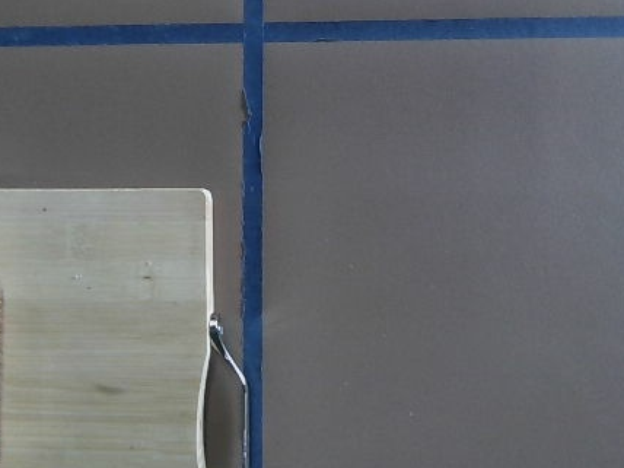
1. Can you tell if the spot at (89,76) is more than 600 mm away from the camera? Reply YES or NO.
NO
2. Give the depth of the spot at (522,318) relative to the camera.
342 mm
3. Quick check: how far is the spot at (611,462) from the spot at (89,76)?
328 mm
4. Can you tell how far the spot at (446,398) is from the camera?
345 mm
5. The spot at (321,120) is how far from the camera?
340 mm
